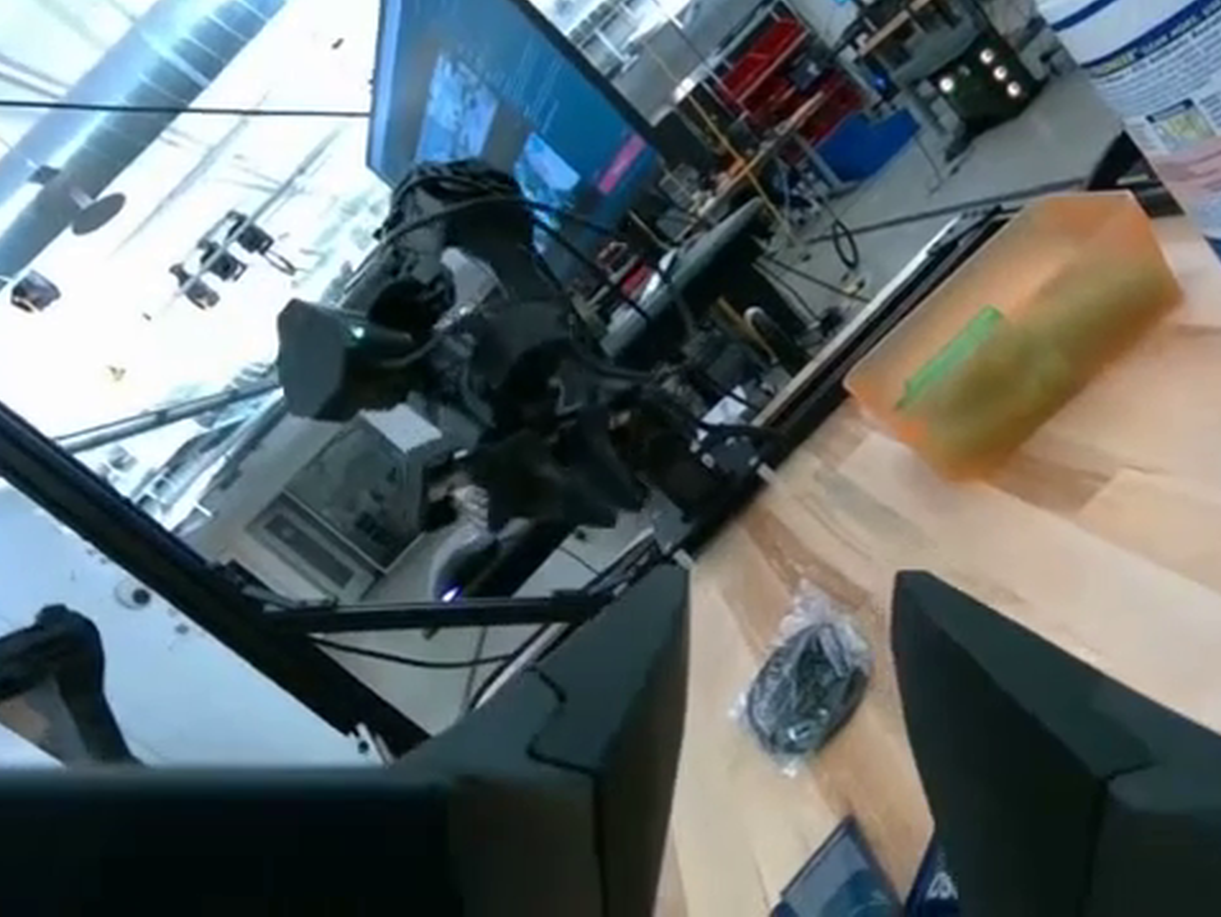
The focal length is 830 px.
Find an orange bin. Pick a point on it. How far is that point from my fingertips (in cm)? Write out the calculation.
Where the fingertips would meet: pixel (793, 603), depth ≈ 10.9 cm
Orange bin: pixel (1061, 289), depth ≈ 45.9 cm
Forward = object depth − fingertip depth = 45.9 − 10.9 = 35.0 cm
Right of the fingertips ≈ 18.2 cm
Down from the fingertips ≈ -11.4 cm
Distance = √(forward² + right² + down²) = √(35.0² + 18.2² + (-11.4)²) = 41.1 cm
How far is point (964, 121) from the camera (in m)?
4.149
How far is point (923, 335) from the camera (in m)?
0.584
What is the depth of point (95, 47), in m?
3.506
